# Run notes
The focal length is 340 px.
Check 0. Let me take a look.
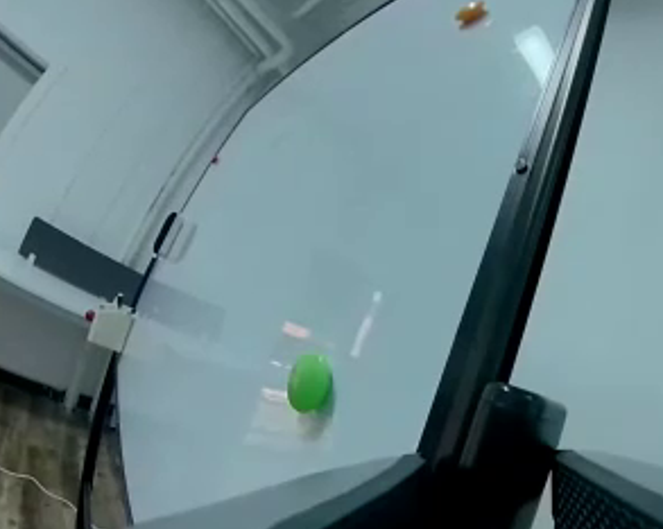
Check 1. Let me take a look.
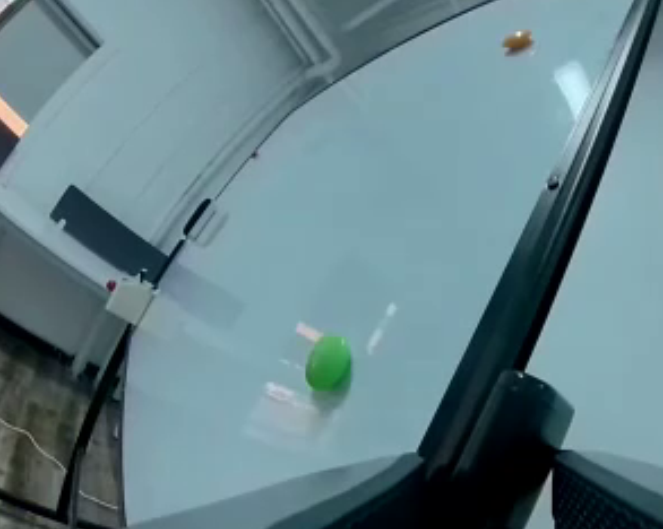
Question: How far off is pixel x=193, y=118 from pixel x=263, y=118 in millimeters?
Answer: 530 millimeters

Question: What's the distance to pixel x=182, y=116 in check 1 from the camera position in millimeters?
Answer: 2566 millimeters

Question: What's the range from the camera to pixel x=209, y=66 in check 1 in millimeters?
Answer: 2587 millimeters

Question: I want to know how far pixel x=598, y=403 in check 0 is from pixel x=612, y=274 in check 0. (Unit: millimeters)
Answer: 303 millimeters

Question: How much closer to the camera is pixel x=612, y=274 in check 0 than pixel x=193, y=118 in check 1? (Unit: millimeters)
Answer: 2022 millimeters

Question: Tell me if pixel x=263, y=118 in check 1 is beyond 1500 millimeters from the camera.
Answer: yep

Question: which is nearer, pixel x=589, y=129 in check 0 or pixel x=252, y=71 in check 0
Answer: pixel x=589, y=129 in check 0

